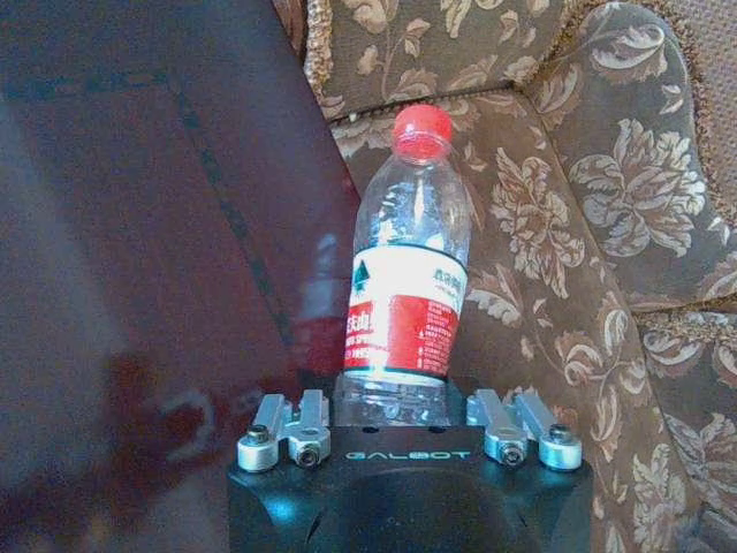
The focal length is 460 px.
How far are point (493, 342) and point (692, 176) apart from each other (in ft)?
1.948

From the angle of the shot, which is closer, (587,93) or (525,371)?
(525,371)

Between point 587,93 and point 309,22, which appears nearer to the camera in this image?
point 309,22

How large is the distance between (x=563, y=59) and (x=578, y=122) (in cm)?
13.4

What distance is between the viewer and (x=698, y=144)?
93.2 cm

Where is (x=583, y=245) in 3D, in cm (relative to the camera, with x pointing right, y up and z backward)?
(47.2, 8.1, -100.0)

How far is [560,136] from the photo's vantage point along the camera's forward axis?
99.8cm

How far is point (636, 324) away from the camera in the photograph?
1.056m

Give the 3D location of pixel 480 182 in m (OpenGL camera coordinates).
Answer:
(0.207, 0.187, -0.849)

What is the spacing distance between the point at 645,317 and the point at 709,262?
17.7 centimetres

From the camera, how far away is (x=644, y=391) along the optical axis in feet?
3.305

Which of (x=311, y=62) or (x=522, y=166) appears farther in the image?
(x=522, y=166)

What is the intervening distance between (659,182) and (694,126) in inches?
4.98

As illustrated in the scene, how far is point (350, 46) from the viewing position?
2.030ft

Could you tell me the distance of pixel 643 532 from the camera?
909 mm

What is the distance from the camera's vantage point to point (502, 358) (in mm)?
765

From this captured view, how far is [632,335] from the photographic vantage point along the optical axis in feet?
3.395
